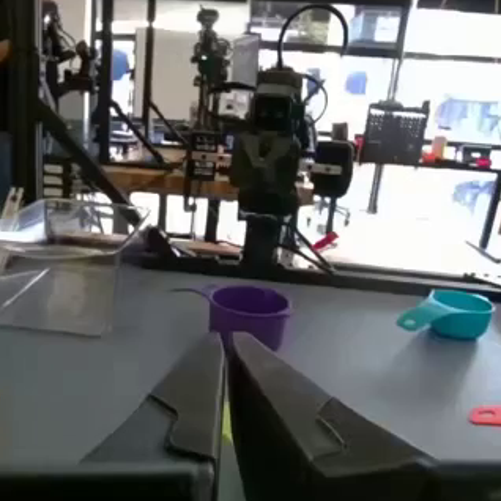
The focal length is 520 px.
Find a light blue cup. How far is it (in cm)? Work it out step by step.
Pixel: (457, 312)
Opposite edges: (413, 307), (489, 321)
Size in pixels = √((489 - 413)² + (321 - 307)²) = 77 px
Real size ≈ 8.9 cm
Distance = focal length × real size / size in pixels = 520 × 8.9 / 77 = 60.1 cm
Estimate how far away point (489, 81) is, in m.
3.866
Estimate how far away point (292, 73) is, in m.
0.588
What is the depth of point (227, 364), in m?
0.094
